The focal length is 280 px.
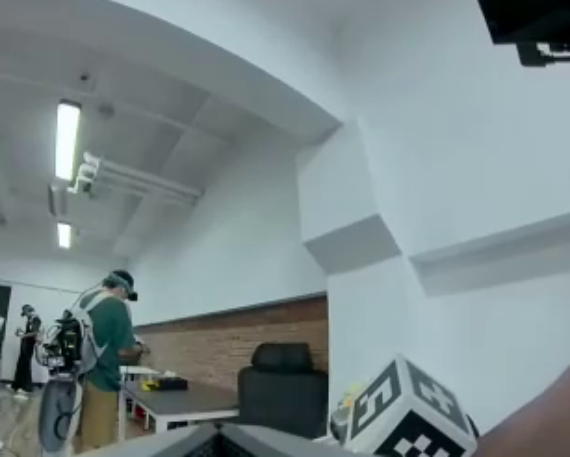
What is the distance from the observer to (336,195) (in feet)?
4.378

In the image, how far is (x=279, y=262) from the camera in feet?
6.061

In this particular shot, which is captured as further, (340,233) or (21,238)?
(21,238)

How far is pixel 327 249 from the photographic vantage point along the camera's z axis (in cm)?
136.3

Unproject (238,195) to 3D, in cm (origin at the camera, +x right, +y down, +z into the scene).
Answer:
(-39.7, -29.1, 248.8)

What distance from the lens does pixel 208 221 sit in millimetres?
2837

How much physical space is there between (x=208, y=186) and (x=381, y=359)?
2.528 metres

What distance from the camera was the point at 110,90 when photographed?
2252mm

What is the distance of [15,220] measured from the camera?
4071 mm

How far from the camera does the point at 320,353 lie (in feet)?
5.118

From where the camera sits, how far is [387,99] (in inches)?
59.03

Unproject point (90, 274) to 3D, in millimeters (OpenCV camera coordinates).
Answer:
(-3853, 782, 4718)

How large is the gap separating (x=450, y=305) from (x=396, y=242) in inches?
14.12

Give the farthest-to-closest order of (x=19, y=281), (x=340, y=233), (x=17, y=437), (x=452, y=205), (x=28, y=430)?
(x=19, y=281) > (x=28, y=430) > (x=17, y=437) > (x=340, y=233) > (x=452, y=205)

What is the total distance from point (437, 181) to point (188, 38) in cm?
110.6

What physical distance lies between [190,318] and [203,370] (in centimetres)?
58.0

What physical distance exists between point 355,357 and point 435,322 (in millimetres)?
379

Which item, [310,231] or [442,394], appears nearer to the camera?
[442,394]

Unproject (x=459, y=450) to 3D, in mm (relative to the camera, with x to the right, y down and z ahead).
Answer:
(134, 145, 154)

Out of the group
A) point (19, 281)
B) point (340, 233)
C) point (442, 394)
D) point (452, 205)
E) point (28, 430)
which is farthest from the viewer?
point (19, 281)

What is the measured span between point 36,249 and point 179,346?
3898 millimetres

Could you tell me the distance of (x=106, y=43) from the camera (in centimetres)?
88.6

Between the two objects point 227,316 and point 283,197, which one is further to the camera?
point 227,316
